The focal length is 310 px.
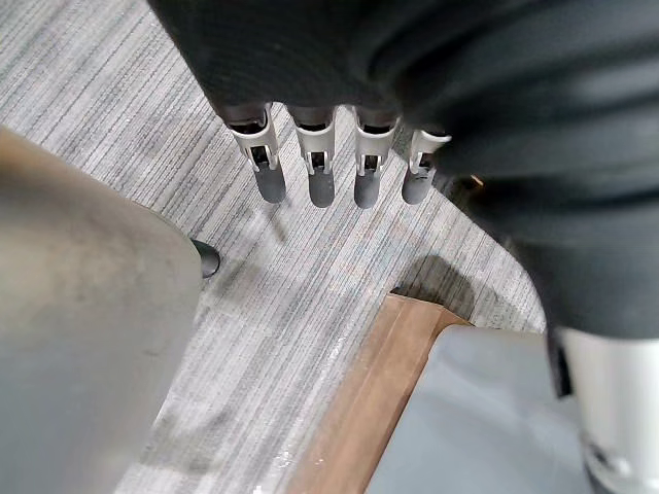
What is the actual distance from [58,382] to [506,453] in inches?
14.71

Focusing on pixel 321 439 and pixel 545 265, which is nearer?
pixel 545 265

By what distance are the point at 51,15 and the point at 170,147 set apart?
0.255 metres

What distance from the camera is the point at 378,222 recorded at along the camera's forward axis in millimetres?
658

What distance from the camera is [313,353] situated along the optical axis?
0.619 meters

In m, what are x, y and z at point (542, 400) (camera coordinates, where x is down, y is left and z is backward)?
(0.147, -0.205, -0.321)

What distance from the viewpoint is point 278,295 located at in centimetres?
58.8

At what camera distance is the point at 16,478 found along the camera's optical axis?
102 mm

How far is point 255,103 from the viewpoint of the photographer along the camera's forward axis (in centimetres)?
9.4

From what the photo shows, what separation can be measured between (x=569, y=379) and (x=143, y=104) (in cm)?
64.0

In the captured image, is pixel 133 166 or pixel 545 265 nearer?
pixel 545 265

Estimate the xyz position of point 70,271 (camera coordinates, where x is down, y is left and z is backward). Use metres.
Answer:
(0.006, 0.101, -0.116)

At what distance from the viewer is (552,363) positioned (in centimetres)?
8.9

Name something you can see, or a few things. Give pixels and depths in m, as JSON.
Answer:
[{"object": "floor", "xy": [309, 309], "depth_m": 0.612}]

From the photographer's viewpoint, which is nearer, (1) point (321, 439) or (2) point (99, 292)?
(2) point (99, 292)

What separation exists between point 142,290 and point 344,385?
0.538 m

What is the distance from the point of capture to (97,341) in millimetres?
128

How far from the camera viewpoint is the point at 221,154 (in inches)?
21.57
